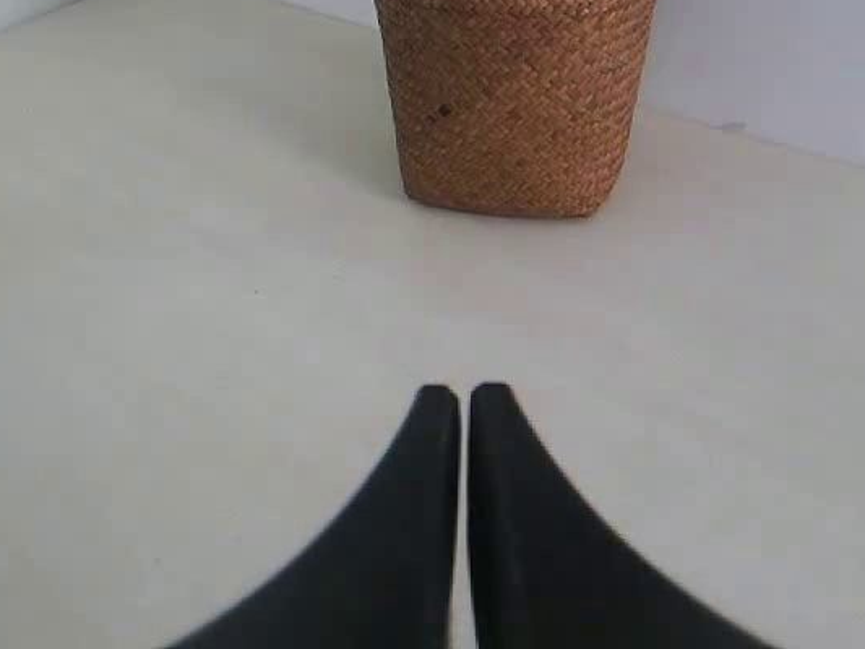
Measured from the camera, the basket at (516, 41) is 53 cm away.
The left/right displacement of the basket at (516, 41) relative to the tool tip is 4 cm to the right.
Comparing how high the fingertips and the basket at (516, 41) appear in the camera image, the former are lower.
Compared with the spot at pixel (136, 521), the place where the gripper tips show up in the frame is higher.
